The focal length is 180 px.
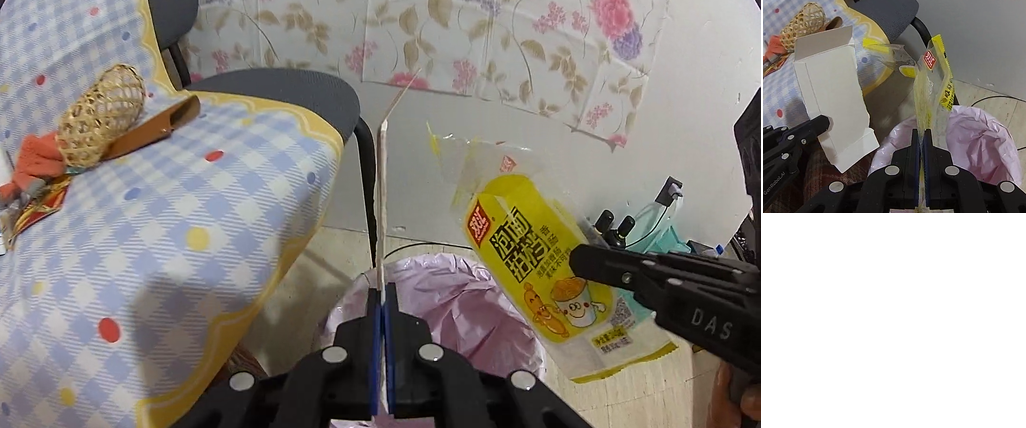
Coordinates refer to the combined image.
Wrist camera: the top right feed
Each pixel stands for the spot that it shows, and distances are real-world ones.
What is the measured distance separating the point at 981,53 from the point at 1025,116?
0.963 feet

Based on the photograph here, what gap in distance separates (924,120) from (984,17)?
1.516 ft

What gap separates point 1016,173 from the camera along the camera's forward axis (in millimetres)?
232

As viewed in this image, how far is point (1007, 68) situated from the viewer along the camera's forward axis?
50.4 cm

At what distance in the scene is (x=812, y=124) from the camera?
0.549 feet

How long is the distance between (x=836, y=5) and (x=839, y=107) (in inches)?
18.55

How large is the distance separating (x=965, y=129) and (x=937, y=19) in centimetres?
40.1

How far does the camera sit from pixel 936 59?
0.157 metres

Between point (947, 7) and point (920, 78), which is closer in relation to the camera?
point (920, 78)

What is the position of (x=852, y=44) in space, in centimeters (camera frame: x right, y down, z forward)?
(-5.1, -7.2, 19.8)

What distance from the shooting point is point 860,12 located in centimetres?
37.9

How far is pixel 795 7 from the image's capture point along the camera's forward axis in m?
0.458

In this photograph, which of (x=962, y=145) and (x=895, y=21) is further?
(x=962, y=145)

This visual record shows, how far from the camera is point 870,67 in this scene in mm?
288

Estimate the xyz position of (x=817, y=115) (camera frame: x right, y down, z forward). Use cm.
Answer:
(-8.4, 1.1, 17.9)

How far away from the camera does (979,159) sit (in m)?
0.379

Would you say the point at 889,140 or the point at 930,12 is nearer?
the point at 889,140
